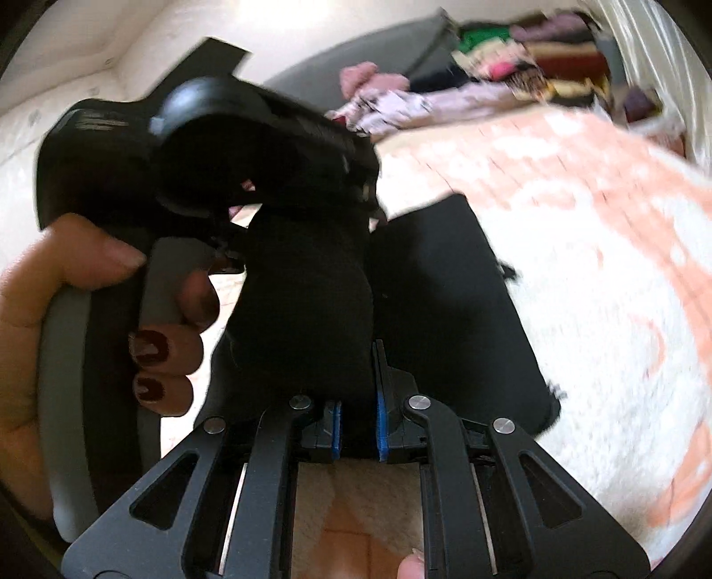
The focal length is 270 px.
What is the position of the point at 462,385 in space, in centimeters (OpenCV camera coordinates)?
(5.5, 5.3, 12.8)

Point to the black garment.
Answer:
[307,303]

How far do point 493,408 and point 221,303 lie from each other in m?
0.35

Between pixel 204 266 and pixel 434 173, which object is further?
pixel 434 173

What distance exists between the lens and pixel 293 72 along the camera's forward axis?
1568mm

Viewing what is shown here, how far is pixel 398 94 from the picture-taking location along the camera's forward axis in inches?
33.09

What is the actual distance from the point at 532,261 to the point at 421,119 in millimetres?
666

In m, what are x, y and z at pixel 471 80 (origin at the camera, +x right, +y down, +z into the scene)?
(0.659, -1.163, 1.148)

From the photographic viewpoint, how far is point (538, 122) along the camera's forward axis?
416mm

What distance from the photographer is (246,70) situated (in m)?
1.62

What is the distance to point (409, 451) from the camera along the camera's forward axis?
2.50 inches

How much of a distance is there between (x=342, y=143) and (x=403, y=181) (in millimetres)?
337

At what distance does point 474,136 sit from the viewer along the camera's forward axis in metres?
0.47

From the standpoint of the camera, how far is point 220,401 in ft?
0.45

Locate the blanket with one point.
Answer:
(601, 290)

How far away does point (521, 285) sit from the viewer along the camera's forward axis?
17.4 centimetres

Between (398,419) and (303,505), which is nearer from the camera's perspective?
(398,419)

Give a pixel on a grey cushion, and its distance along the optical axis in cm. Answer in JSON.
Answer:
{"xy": [404, 52], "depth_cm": 134.4}

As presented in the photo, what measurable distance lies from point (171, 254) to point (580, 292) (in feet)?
0.73

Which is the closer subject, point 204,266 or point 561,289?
point 204,266
